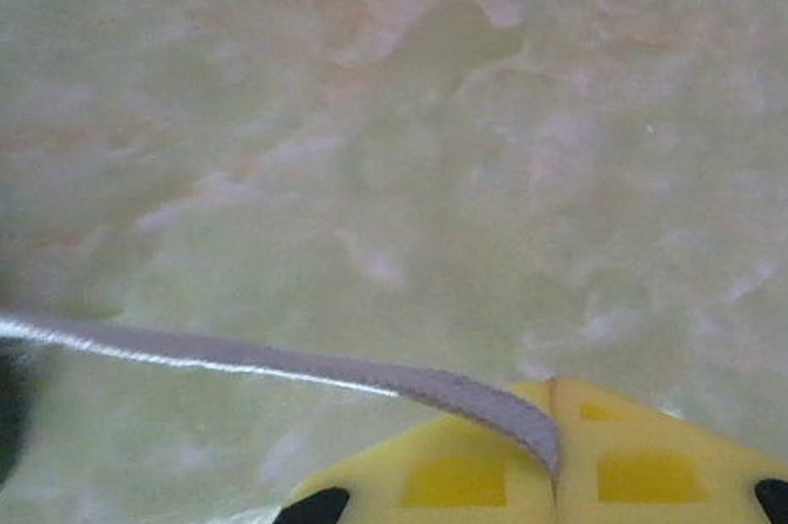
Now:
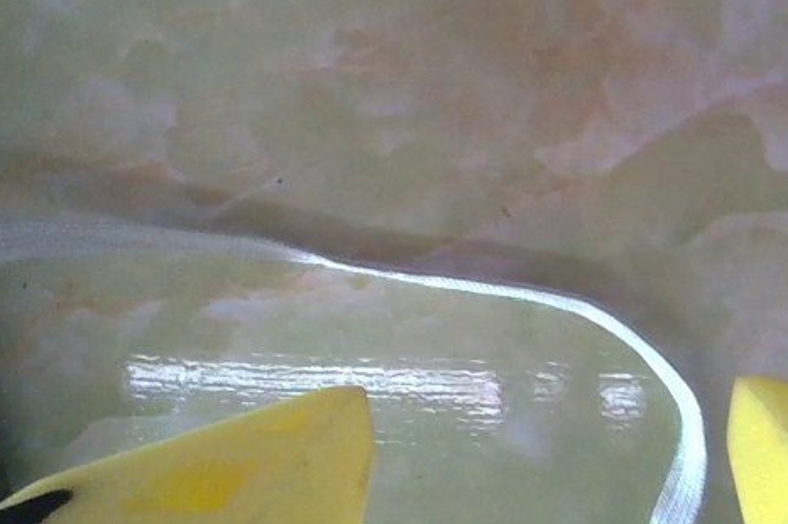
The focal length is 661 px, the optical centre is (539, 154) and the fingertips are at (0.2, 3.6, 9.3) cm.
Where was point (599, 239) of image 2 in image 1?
[393, 106]
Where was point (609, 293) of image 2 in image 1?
[412, 145]
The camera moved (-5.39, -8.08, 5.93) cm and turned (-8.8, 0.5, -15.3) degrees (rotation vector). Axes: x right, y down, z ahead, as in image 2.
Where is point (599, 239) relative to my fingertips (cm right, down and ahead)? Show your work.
Match in image 1: (393, 106)
Lens distortion: small
Corrected for the turn = (393, 106) rotated by (8.8, -0.5, 15.3) degrees = (415, -36)
Disparity in y = -36 − 239 = -275 px
Pixels from centre = -36 − 154 = -190 px
Depth = (focal length × move down − pixels from centre × move ahead) / disparity = (661 × (-8.08) − (-190) × 5.93) / (-275) = (-5340.88 − (-1126.7)) / (-275) = -4214.18 / (-275) = 15.3 cm
Right of the camera = (x − centre x) × depth / focal length = (599 − 539) × 15.3 / 661 = 1.4 cm
Down from the camera = (y − centre y) × depth / focal length = (239 − 154) × 15.3 / 661 = 2.0 cm
Offset = (right, down, depth) − fingertips = (1.4, 2.0, 15.3) − (0.2, 3.6, 9.3) = (1.2, -1.6, 6.0) cm
Between the fingers? no
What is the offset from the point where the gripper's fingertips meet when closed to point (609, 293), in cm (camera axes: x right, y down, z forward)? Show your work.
Match in image 1: (412, 145)
Lens distortion: small
Corrected for the turn = (412, 145) rotated by (8.8, -0.5, 15.3) degrees = (424, 9)
Disparity in y = 9 − 293 = -284 px
Pixels from centre = 9 − 154 = -145 px
Depth = (focal length × move down − pixels from centre × move ahead) / disparity = (661 × (-8.08) − (-145) × 5.93) / (-284) = (-5340.88 − (-859.85)) / (-284) = -4481.03 / (-284) = 15.8 cm
Right of the camera = (x − centre x) × depth / focal length = (609 − 539) × 15.8 / 661 = 1.7 cm
Down from the camera = (y − centre y) × depth / focal length = (293 − 154) × 15.8 / 661 = 3.3 cm
Offset = (right, down, depth) − fingertips = (1.7, 3.3, 15.8) − (0.2, 3.6, 9.3) = (1.5, -0.3, 6.5) cm
Between the fingers? no
